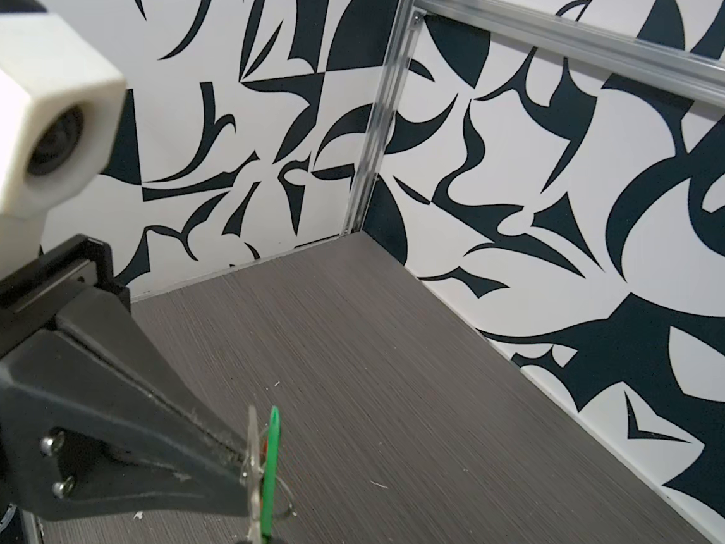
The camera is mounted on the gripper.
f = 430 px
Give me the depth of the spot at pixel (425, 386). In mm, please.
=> Approximately 680 mm.
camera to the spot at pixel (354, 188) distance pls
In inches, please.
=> Approximately 38.0 in.
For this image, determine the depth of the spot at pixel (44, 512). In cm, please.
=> Approximately 11.3 cm.
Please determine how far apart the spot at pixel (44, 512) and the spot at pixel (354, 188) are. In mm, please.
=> Approximately 889 mm.
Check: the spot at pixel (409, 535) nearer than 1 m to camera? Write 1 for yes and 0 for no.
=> 1
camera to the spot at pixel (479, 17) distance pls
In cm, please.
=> Approximately 71.5 cm.
